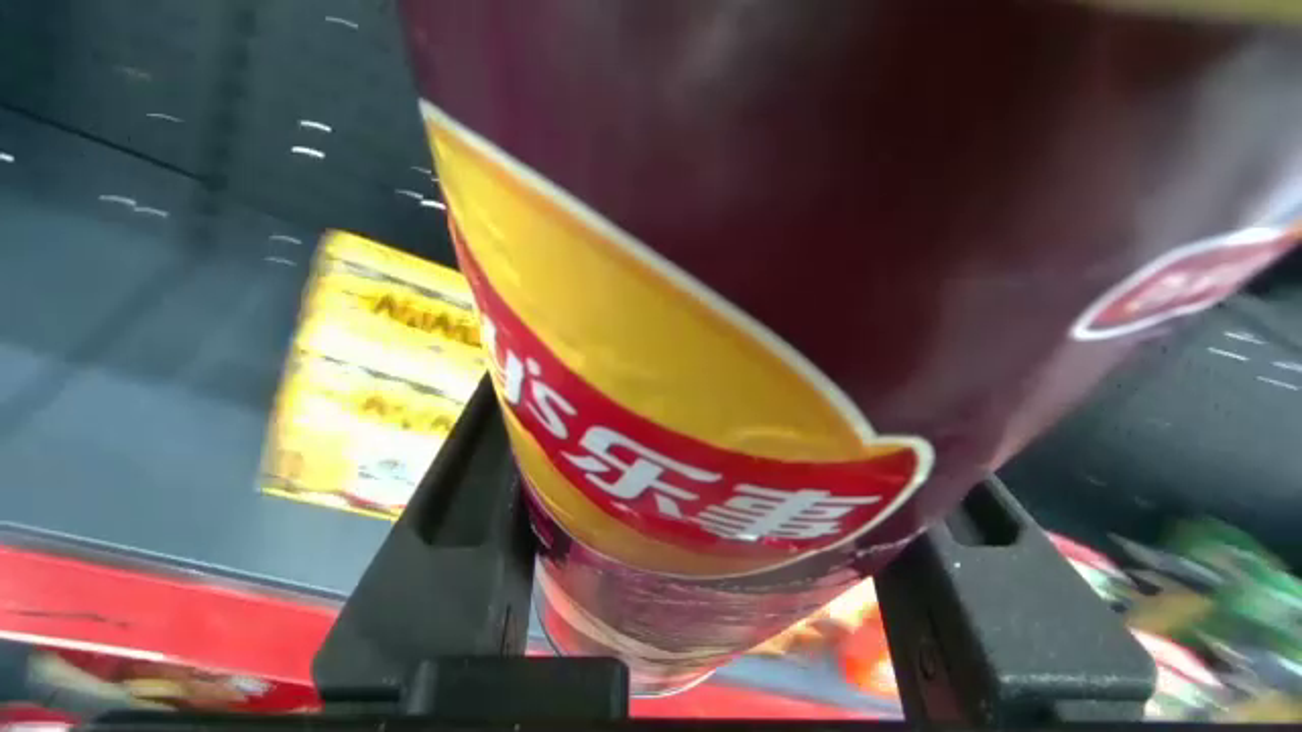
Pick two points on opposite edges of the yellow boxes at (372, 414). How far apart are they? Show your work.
True span ≈ 15.9 cm
Edges: (346, 511), (417, 256)
Span in the image = √((417 - 346)² + (511 - 256)²) = 265 px
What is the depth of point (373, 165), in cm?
48.4
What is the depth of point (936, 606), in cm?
8.1
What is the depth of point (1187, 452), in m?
0.704
